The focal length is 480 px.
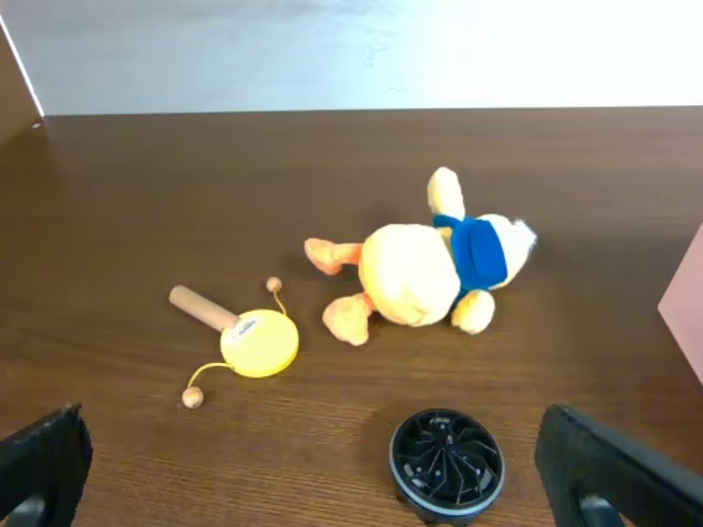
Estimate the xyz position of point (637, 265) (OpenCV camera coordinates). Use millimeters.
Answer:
(206, 2, 358)

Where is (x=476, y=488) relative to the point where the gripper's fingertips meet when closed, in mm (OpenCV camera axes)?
(63, 66, 119)

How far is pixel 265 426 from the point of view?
0.265 metres

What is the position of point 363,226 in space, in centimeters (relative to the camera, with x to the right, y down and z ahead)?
(1.0, -3.2, 41.2)

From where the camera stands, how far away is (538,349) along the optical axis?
0.992 ft

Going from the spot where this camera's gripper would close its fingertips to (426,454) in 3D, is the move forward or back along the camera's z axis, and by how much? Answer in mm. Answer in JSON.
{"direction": "forward", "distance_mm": 131}

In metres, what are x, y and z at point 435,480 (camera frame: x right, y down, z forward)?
(0.038, 0.098, 0.217)

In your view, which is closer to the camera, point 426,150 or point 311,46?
point 426,150

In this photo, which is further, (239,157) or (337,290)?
(239,157)

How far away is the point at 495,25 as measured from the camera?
53.4 centimetres

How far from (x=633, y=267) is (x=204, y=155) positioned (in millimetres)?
432

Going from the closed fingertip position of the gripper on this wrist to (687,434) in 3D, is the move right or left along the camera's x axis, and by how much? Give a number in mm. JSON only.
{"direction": "right", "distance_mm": 181}

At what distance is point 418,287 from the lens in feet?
0.928

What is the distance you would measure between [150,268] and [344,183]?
19.9 centimetres

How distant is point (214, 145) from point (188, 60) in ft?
0.445

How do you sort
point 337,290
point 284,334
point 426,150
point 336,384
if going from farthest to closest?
point 426,150 → point 337,290 → point 284,334 → point 336,384

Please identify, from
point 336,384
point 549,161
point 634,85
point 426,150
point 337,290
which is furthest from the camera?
point 634,85

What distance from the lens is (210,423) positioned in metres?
0.268

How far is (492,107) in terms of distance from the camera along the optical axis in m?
0.592

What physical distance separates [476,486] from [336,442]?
7.7cm

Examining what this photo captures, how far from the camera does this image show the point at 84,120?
644 millimetres

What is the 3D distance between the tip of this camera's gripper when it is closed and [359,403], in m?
0.187

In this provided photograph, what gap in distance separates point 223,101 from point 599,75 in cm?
45.8

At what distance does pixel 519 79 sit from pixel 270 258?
0.384 m

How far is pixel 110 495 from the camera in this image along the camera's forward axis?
236 millimetres

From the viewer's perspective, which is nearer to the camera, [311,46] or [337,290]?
[337,290]

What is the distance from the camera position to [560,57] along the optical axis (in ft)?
1.799
